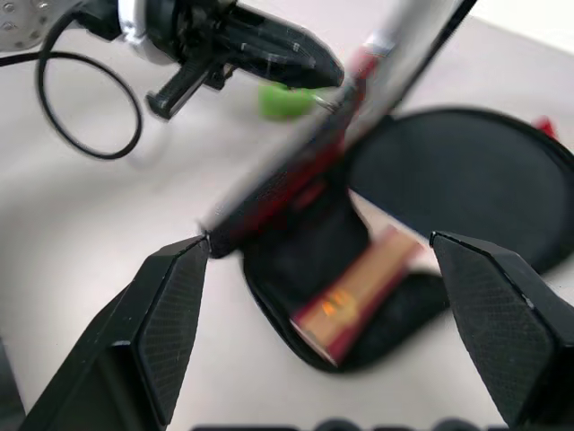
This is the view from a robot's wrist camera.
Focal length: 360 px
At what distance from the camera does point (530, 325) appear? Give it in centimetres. 6.5 centimeters.
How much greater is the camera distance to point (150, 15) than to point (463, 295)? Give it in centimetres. 10.7 centimeters.
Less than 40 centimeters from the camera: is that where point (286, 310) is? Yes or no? Yes.
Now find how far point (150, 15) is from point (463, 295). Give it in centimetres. 20.8 centimeters.
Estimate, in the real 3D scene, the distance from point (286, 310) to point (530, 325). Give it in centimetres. 16.9 centimeters.
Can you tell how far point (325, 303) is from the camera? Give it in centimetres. 21.9 centimeters.
